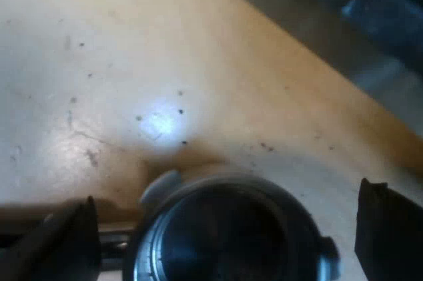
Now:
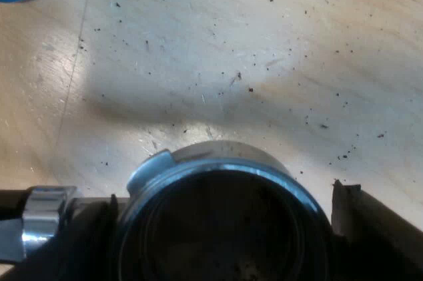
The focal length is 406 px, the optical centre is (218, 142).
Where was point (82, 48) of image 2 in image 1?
out of view
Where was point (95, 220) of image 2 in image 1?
on the gripper
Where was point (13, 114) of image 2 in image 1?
out of view
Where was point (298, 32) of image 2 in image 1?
hidden
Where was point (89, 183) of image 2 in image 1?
out of view
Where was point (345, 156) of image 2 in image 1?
out of view
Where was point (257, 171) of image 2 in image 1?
moved
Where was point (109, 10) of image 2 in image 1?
out of view
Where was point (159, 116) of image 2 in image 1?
out of view
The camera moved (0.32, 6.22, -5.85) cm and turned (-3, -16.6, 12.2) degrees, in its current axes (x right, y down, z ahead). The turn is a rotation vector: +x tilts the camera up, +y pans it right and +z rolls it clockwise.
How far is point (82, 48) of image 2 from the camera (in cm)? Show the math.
Same point in image 1: out of view, so can't triangulate
Estimated depth ≈ 23.6 cm
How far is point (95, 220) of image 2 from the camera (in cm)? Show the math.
Same point in image 1: it moves with the camera, so can't triangulate
Estimated depth ≈ 9.6 cm
